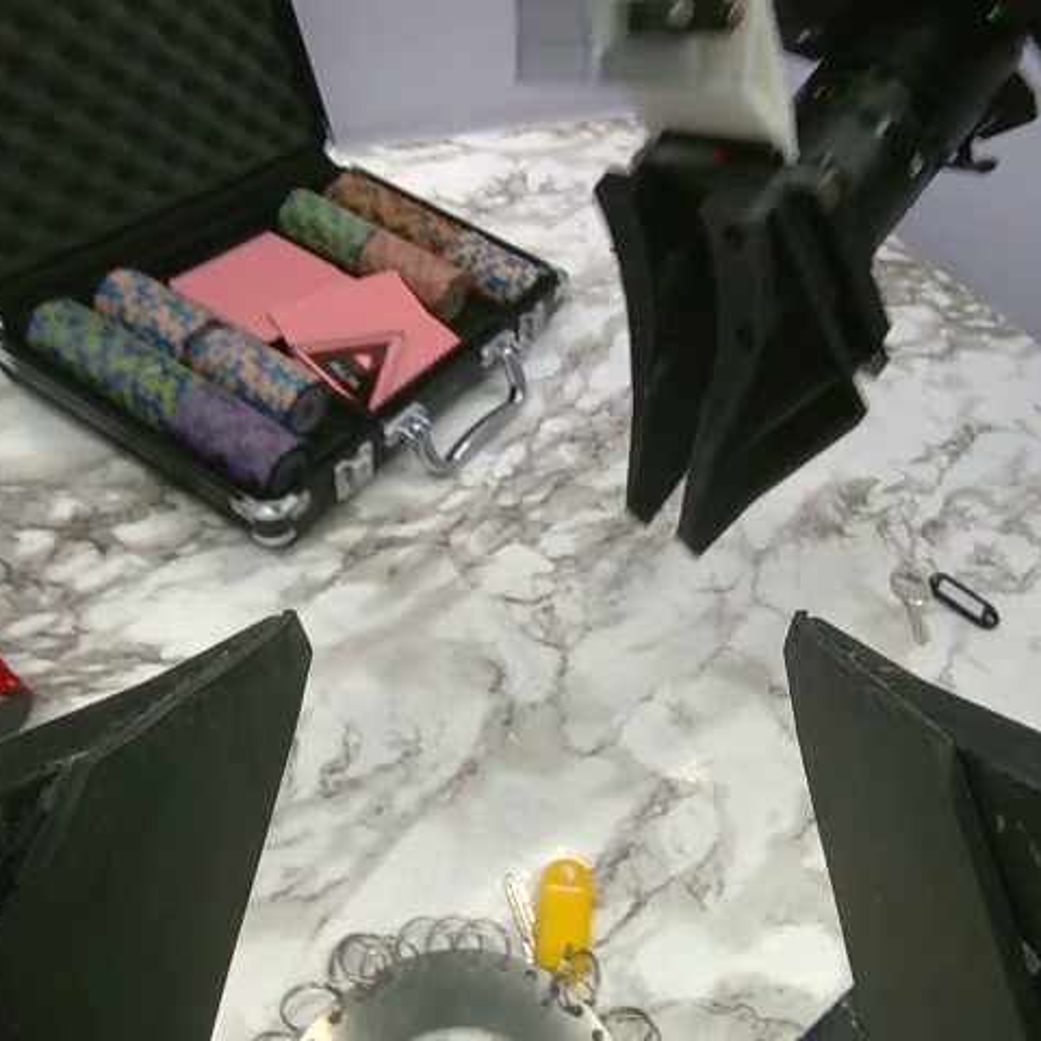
> What's the actual width across the yellow-tagged key seen at 567,883?
A) 47 mm
B) 23 mm
B) 23 mm
> How far does the yellow-tagged key seen at 567,883 lie from the point of view of this shot?
A) 50 mm
B) 359 mm
C) 186 mm
D) 96 mm
B) 359 mm
